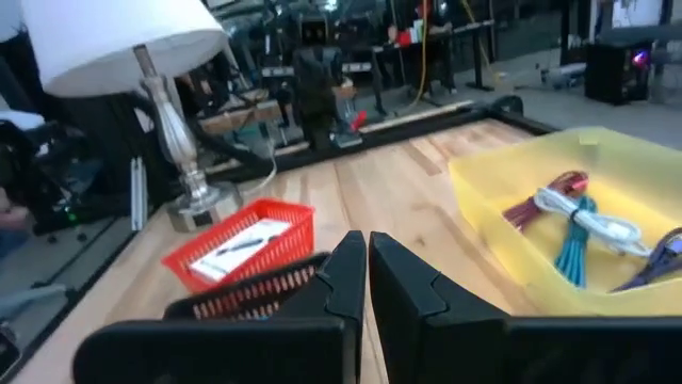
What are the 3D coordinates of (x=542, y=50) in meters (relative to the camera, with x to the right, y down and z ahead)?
(2.772, -1.914, 4.658)

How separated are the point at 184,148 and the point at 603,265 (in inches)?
22.24

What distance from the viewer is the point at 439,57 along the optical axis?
14.293 feet

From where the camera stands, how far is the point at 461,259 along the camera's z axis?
0.36 m

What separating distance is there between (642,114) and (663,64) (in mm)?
738

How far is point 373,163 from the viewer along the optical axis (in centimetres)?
66.4

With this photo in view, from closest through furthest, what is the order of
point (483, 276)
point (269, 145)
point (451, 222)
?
point (483, 276), point (451, 222), point (269, 145)

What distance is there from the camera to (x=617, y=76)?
10.055ft

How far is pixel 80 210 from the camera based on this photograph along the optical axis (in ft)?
2.58

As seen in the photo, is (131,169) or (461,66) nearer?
(131,169)

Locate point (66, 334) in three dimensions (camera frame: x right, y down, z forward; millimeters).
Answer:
(-316, 166, 398)

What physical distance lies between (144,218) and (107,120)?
20.1 centimetres

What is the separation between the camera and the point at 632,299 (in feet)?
0.69

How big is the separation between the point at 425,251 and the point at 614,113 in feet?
11.50

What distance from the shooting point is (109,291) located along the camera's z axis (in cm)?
46.3

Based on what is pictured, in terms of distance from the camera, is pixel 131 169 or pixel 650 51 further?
pixel 650 51

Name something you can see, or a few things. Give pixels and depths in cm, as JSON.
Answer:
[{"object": "white printed card", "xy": [240, 244], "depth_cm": 42.0}]

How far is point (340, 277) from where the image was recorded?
73 millimetres
